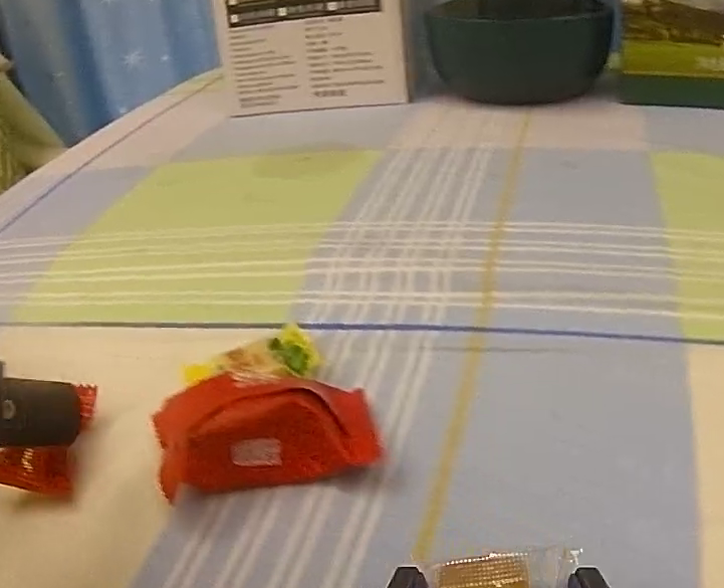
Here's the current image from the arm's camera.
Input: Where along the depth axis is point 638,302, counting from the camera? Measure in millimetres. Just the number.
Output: 262
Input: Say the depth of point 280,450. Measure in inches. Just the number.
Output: 8.2
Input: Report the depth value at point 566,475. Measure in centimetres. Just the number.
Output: 19.6
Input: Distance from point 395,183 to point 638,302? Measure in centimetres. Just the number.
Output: 15.7
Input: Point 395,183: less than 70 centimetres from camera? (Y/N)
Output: Y
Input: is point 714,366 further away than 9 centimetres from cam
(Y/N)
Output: Y
